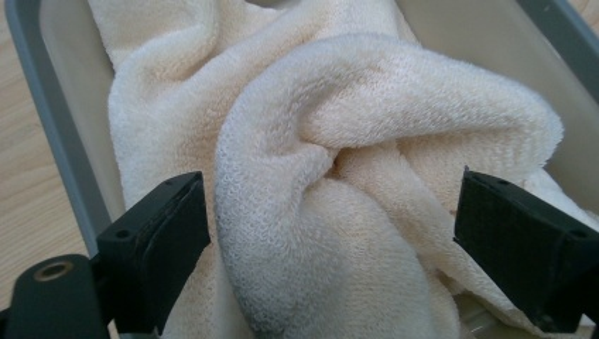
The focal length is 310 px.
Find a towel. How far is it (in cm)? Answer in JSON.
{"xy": [294, 99], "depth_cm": 9.2}
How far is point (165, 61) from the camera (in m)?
0.138
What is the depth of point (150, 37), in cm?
15.4
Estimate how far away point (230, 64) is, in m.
0.136
